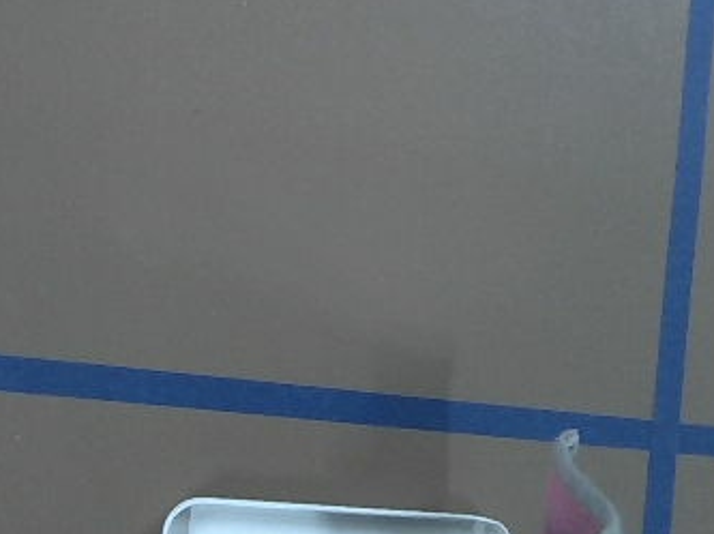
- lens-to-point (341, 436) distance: 300 mm
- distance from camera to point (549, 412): 317 mm
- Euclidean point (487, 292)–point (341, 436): 65 mm
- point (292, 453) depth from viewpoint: 296 mm
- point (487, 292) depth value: 315 mm
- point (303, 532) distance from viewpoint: 293 mm
